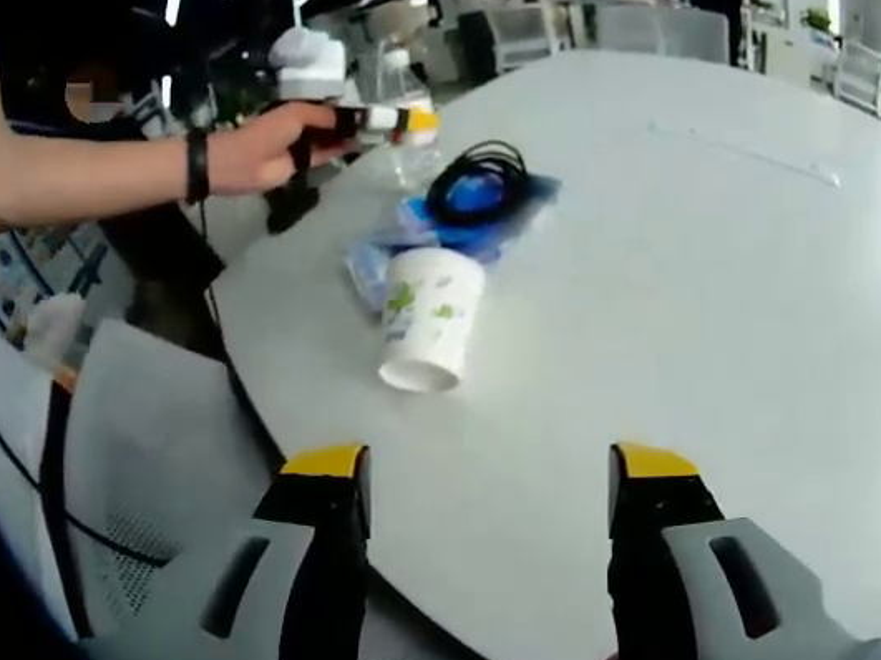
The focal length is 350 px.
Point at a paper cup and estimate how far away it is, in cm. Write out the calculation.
Pixel: (433, 282)
Edges: (422, 392), (438, 249)
Size in the image = √((438 − 422)² + (392 − 249)²) = 144 px
Physical size ≈ 9.8 cm
Depth = focal length × physical size ÷ size in the image = 350 × 9.8 ÷ 144 = 23.8 cm
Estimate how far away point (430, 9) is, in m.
3.24
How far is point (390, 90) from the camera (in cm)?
34.1
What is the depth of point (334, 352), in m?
0.28
